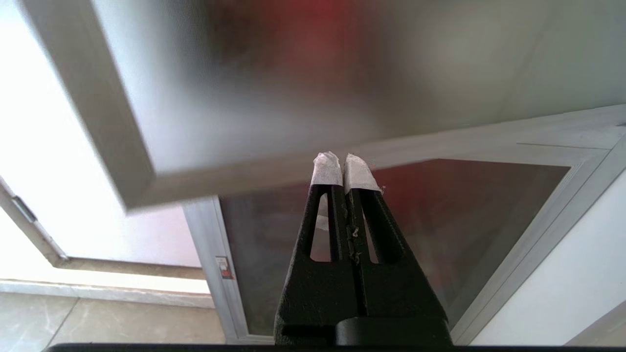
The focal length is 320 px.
Q: What's the depth of the point at [16, 107] in this frame? [cm] No need to be exact. Number only.
A: 68
Q: Compute the depth of the point at [267, 212] in camera coordinates. [cm] No need to be exact. Number only.
A: 53
Q: Need the camera-distance difference: the point at [233, 296] minus the point at [532, 144]. [cm] No need to be exact. Number only.
A: 32
Q: Estimate the camera's range to the point at [170, 218]. [cm] No need to be exact. Number only.
A: 90
